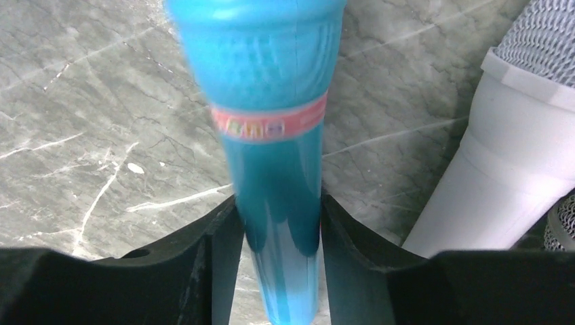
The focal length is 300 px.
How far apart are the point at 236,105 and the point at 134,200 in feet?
0.36

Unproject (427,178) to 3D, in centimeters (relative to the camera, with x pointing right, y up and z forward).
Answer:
(6.4, -0.8, 14.0)

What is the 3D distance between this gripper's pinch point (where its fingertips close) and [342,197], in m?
0.03

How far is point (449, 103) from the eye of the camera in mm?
120

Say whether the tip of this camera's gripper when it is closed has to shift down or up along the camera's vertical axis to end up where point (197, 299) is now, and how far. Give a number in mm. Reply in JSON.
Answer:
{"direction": "down", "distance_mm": 18}

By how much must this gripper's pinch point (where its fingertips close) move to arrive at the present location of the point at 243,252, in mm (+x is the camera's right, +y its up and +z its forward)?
(-25, -37, 30)

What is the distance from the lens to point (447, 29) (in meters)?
0.10

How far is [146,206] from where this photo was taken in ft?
0.54

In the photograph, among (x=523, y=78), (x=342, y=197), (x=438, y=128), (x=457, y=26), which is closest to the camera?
(x=523, y=78)

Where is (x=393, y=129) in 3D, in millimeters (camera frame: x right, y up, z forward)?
(44, 14, 128)

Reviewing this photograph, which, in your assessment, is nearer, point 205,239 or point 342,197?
point 205,239

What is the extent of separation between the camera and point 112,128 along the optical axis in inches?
5.42

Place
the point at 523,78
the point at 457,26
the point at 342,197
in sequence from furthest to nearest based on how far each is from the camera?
the point at 342,197 → the point at 457,26 → the point at 523,78

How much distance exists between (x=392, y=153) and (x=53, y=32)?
150 mm

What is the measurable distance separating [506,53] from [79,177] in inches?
7.66

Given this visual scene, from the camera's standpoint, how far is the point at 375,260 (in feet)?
0.22

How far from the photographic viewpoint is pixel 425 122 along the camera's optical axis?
0.409 ft

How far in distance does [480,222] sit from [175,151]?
5.33 inches

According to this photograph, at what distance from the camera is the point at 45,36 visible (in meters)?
0.12

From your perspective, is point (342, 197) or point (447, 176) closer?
point (447, 176)

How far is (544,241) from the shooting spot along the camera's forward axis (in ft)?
0.48

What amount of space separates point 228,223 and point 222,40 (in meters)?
0.07

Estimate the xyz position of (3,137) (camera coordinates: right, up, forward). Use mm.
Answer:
(-145, 12, 145)

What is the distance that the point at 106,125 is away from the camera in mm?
137

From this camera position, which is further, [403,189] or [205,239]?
[403,189]

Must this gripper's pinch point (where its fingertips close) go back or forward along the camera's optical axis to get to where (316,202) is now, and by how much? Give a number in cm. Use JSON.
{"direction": "back", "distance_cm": 2.5}

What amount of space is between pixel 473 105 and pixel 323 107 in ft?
0.17
